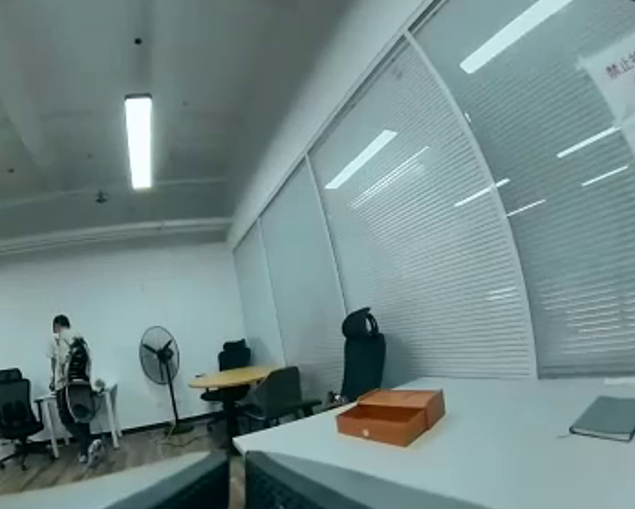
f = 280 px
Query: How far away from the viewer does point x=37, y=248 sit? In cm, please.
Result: about 262.1 cm
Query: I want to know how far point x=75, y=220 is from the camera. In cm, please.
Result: about 301.0 cm
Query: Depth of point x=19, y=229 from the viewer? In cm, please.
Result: about 253.5 cm
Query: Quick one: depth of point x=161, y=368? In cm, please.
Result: about 304.3 cm
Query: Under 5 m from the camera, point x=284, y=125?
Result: yes
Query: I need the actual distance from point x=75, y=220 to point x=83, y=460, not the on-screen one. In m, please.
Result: about 3.233 m
